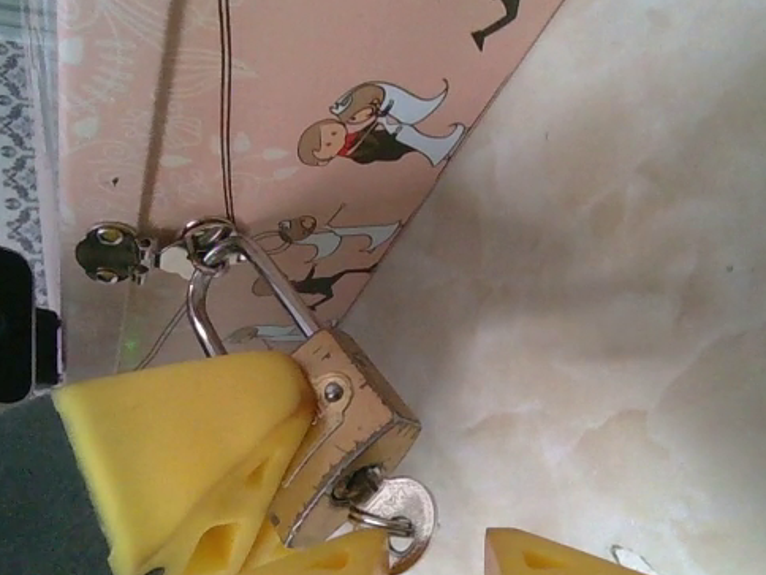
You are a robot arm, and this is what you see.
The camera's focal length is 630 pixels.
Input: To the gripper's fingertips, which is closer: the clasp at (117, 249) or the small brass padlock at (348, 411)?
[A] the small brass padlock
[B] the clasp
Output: A
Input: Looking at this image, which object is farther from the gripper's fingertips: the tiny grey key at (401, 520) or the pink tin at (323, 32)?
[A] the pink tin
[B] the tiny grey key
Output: A
